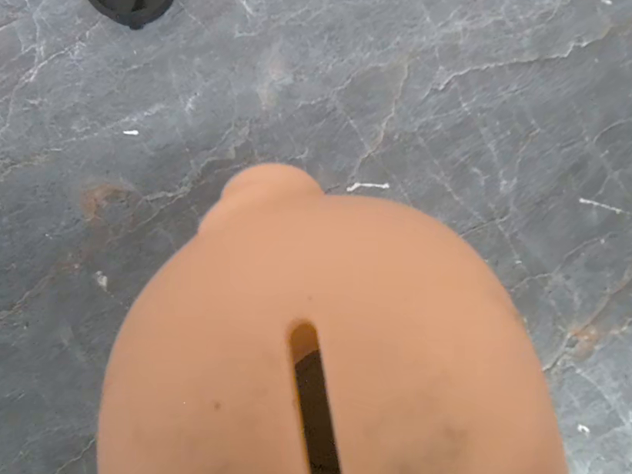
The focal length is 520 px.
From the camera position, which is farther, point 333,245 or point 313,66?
point 313,66

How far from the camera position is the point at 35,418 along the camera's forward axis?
184 mm

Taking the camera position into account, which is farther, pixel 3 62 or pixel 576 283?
pixel 3 62

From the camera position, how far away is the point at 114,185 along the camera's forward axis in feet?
0.654

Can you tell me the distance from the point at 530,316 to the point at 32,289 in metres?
0.179

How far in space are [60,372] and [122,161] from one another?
7.5cm

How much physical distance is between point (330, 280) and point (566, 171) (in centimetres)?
13.4

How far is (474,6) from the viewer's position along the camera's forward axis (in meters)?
0.202

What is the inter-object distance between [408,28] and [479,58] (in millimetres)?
29

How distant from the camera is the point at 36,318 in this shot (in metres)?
0.191

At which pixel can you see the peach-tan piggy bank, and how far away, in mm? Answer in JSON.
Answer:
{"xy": [335, 437], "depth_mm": 79}

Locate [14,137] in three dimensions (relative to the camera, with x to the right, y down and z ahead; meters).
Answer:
(-0.114, -0.035, 0.206)

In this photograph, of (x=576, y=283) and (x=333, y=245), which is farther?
(x=576, y=283)

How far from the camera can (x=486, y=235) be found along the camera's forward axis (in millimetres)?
184

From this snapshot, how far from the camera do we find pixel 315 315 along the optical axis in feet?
0.290

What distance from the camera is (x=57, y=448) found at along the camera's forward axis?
0.595ft

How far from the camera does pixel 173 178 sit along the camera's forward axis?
0.198 metres

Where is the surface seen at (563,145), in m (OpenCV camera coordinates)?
(0.092, -0.032, 0.189)
